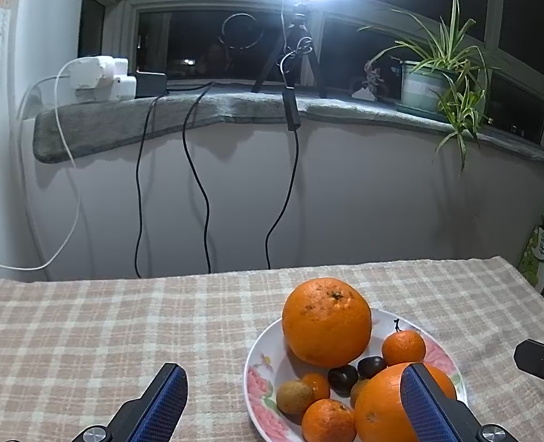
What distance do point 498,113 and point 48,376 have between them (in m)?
1.961

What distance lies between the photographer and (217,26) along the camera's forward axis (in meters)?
1.091

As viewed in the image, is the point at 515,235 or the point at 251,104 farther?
the point at 515,235

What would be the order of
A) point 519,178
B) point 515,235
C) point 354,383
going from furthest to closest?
1. point 515,235
2. point 519,178
3. point 354,383

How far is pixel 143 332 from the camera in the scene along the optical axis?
0.953 feet

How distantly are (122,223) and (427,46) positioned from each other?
1.359m

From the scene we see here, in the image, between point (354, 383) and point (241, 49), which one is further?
point (241, 49)

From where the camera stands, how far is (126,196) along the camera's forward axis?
506 millimetres

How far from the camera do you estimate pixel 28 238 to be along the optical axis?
470mm

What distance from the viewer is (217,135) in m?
0.497

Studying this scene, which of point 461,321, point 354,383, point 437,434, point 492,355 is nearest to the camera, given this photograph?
point 437,434

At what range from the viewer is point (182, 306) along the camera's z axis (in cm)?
33.1

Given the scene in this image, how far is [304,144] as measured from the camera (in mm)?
529

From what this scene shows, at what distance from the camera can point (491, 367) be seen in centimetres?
26.3

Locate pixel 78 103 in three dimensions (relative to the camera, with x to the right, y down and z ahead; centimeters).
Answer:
(-31.0, -20.1, 44.4)

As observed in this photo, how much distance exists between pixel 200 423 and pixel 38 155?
1.517ft

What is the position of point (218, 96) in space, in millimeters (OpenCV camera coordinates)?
(-82, -189, 471)

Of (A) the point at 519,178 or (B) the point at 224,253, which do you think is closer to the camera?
(B) the point at 224,253

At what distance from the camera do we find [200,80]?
118.3 cm

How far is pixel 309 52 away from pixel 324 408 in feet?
1.807

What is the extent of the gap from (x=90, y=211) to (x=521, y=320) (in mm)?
674

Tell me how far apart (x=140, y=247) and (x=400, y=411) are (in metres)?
0.503

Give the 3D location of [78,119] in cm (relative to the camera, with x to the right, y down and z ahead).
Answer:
(-29.5, -16.7, 42.9)
